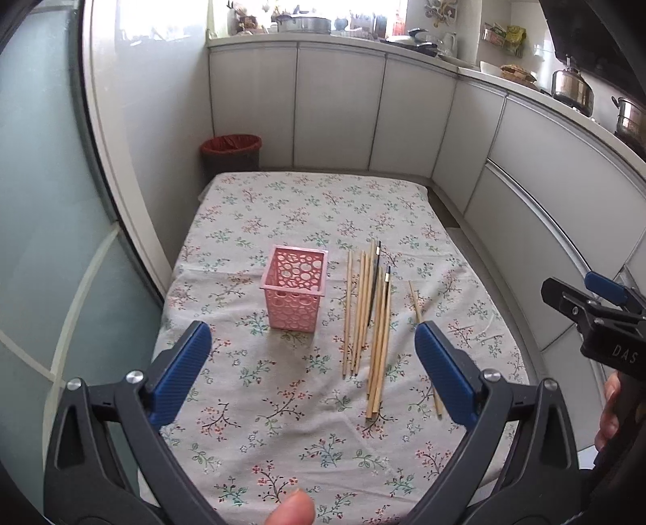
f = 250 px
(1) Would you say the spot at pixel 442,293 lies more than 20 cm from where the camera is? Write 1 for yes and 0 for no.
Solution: 1
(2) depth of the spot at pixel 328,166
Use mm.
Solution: It's 1239 mm away.
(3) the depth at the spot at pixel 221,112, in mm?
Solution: That's 981 mm.
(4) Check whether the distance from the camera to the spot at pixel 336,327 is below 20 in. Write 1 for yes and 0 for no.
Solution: 1
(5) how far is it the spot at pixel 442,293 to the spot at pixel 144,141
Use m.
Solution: Straight line: 0.780 m.
